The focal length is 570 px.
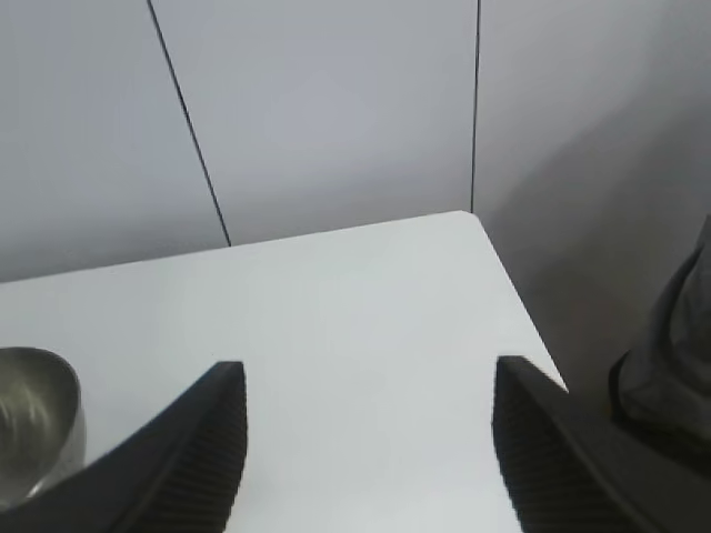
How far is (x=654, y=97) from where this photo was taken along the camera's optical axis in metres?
0.74

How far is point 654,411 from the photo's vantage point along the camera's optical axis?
24.75 inches

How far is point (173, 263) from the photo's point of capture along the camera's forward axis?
29.34 inches

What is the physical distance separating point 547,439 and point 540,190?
29.95 inches

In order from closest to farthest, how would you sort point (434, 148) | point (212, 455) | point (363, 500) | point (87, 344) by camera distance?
1. point (212, 455)
2. point (363, 500)
3. point (87, 344)
4. point (434, 148)

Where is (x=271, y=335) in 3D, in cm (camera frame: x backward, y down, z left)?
(-62.3, 9.0, 9.6)

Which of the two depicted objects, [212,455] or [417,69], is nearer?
[212,455]

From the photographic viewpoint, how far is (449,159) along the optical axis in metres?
0.77

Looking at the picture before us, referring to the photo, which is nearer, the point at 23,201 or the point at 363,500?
the point at 363,500

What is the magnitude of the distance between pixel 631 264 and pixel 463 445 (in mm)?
566

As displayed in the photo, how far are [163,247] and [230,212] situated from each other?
0.352 ft

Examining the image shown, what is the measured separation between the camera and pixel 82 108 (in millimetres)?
666

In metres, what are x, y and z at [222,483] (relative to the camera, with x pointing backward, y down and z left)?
(-0.104, 0.042, 0.025)

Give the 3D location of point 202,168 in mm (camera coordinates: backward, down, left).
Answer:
(-725, -109, 199)

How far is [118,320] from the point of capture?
661mm

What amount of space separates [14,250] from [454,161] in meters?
0.59

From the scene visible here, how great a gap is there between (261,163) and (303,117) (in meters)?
0.08

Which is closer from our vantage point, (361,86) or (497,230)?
(361,86)

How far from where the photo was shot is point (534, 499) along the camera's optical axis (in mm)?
99

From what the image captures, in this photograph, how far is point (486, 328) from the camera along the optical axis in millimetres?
613

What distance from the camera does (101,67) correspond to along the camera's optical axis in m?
0.64

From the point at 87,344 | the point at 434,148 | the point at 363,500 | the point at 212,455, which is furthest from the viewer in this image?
the point at 434,148

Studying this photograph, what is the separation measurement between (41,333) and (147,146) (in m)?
0.25
